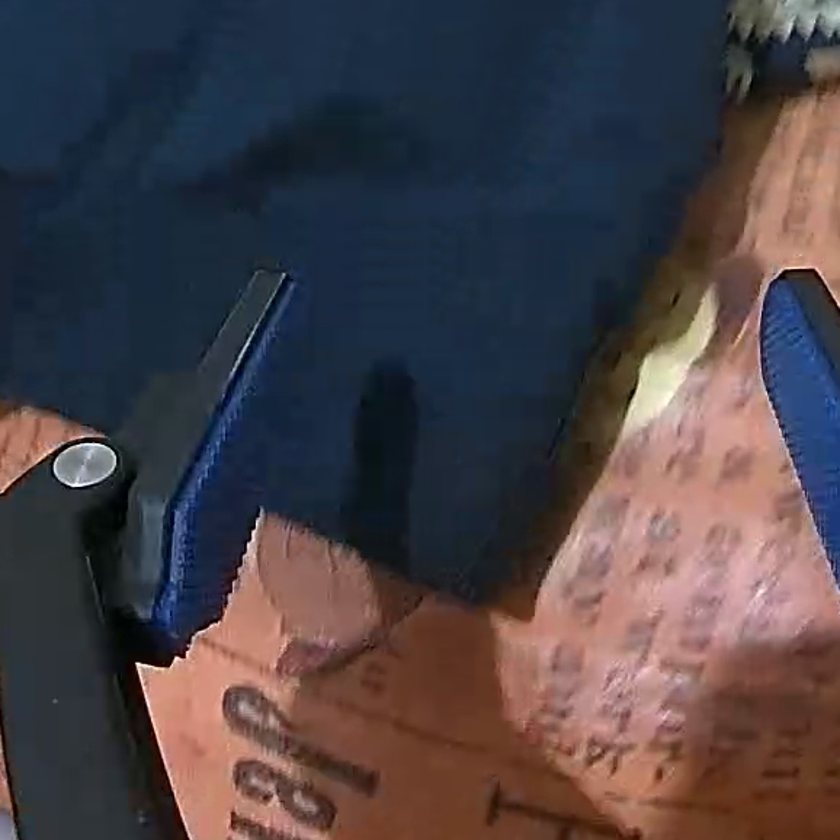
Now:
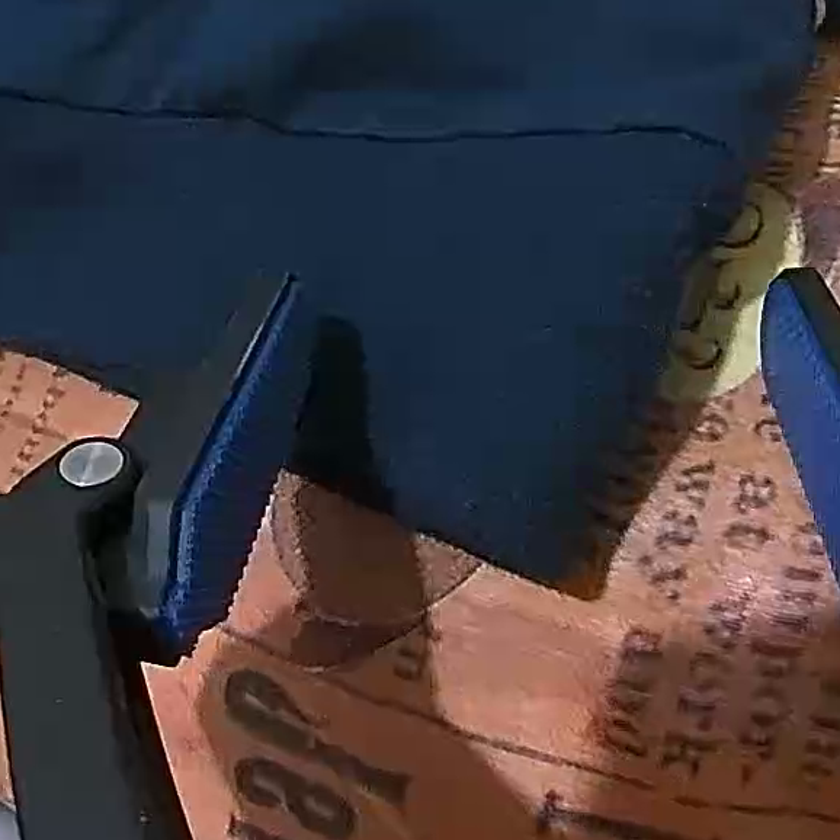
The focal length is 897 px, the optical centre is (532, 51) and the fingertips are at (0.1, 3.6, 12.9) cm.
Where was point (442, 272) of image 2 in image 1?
[394, 346]
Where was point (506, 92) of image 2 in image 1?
[454, 172]
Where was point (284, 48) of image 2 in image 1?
[258, 133]
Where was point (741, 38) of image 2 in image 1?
[657, 122]
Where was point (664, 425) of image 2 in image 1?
[589, 473]
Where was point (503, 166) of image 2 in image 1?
[447, 250]
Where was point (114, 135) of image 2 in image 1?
[108, 216]
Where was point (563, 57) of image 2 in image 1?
[504, 140]
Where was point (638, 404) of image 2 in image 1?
[563, 458]
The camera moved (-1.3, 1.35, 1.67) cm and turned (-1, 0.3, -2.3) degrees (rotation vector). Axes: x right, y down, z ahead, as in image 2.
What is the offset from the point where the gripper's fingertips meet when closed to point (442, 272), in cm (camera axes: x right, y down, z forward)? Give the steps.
In image 1: (394, 346)
Lens distortion: too large to triangulate
Depth by eye: about 13.0 cm
Right of the camera = (x - centre x) * depth / focal length = (442 - 532) * 13.0 / 897 = -1.3 cm
Down from the camera = (y - centre y) * depth / focal length = (272 - 51) * 13.0 / 897 = 3.2 cm
Offset = (right, down, depth) - fingertips = (-1.3, 3.2, 13.0) - (0.1, 3.6, 12.9) = (-1.4, -0.4, 0.1) cm
If I closed now, would that point be between the fingertips? yes
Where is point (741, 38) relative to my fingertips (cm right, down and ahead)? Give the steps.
In image 1: (657, 122)
Lens distortion: small
Without the rotation = (657, 122) rotated by (1, -0.3, 2.3) degrees = (649, 111)
Parallax in x = 649 - 741 = -92 px
Pixels from centre = 649 - 532 = 117 px
Depth = (focal length * move right - pixels from centre * move ahead) / parallax = (897 * (-1.3) - 117 * 1.67) / (-92) = (-1166.1 - 195.39) / (-92) = -1361.49 / (-92) = 14.8 cm
Right of the camera = (x - centre x) * depth / focal length = (741 - 532) * 14.8 / 897 = 3.4 cm
Down from the camera = (y - centre y) * depth / focal length = (38 - 51) * 14.8 / 897 = -0.2 cm
Offset = (right, down, depth) - fingertips = (3.4, -0.2, 14.8) - (0.1, 3.6, 12.9) = (3.3, -3.8, 1.9) cm
If I closed now, would that point be between the fingertips? no
